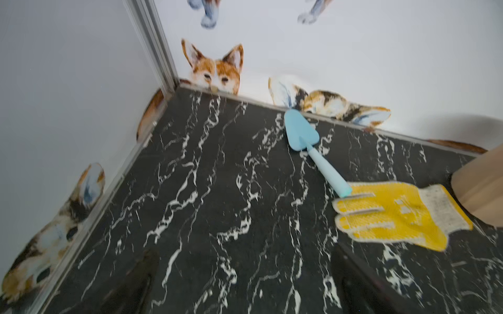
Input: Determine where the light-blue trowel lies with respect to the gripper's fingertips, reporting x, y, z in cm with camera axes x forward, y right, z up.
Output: 27.7, 12.1, 8.6
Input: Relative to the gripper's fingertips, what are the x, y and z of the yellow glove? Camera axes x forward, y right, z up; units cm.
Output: 20.6, 24.5, -4.4
